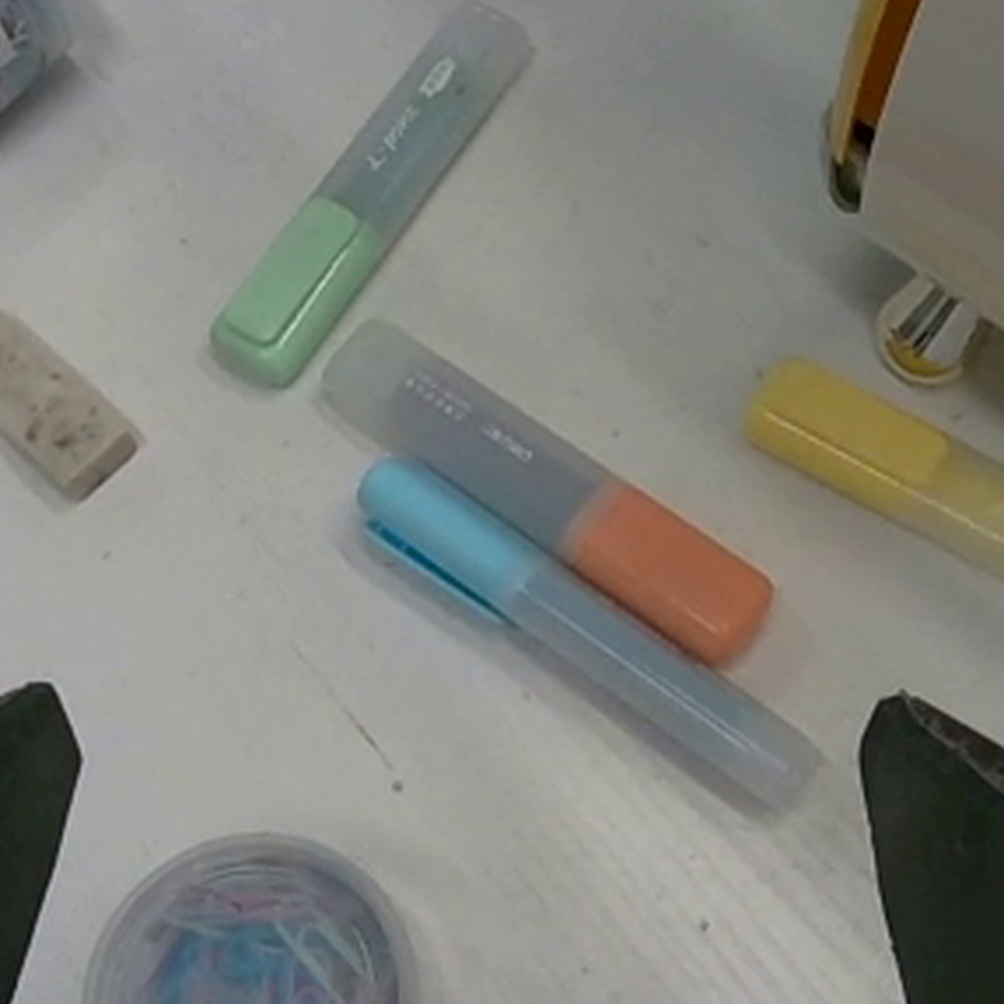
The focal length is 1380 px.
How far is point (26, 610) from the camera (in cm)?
32.1
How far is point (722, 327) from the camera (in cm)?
33.9
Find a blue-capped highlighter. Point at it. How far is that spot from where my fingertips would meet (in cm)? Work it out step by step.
Where the fingertips would meet: at (464, 730), depth ≈ 14.9 cm
Blue-capped highlighter: at (425, 519), depth ≈ 30.6 cm
Ahead = object depth - fingertip depth = 30.6 - 14.9 = 15.7 cm
Right of the fingertips ≈ -1.5 cm
Down from the fingertips ≈ -2.9 cm
Straight-line distance = √(ahead² + right² + down²) = √(15.7² + (-1.5)² + (-2.9)²) = 16.0 cm
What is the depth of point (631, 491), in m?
0.31
